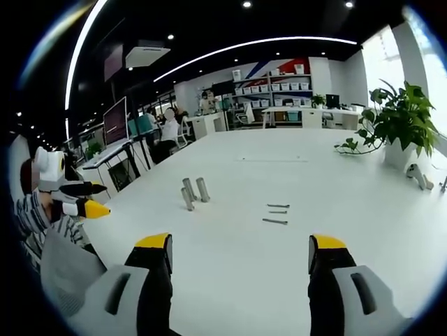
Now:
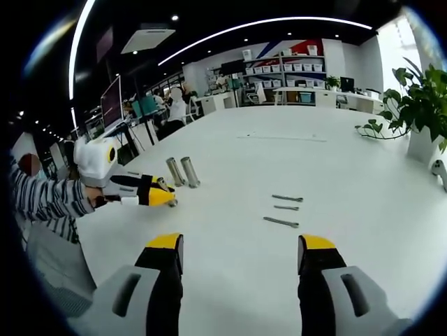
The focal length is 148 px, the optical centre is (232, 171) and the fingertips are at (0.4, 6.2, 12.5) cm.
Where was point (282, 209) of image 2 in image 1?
[275, 213]
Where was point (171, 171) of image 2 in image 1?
[186, 189]
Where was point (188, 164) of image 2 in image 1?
[202, 183]
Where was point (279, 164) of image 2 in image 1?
[269, 182]
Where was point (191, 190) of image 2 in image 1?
[203, 204]
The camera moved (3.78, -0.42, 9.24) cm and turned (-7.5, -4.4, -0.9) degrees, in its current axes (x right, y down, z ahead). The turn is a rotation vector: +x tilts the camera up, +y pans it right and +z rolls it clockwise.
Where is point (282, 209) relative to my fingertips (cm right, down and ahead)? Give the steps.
Match in image 1: (275, 213)
Lens distortion: too large to triangulate
Estimated depth: about 21.3 cm
Right of the camera: about 7.7 cm
Down from the camera: about 5.8 cm
Offset = (right, down, depth) - fingertips = (7.7, 5.8, 21.3) - (0.4, 6.2, 12.5) = (7.3, -0.4, 8.8) cm
Between the fingers? no
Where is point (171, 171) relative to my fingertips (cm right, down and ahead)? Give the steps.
Match in image 1: (186, 189)
Lens distortion: too large to triangulate
Estimated depth: about 29.9 cm
Right of the camera: about -13.1 cm
Down from the camera: about 0.0 cm
Offset = (right, down, depth) - fingertips = (-13.1, 0.0, 29.9) - (0.4, 6.2, 12.5) = (-13.5, -6.2, 17.4) cm
Between the fingers? no
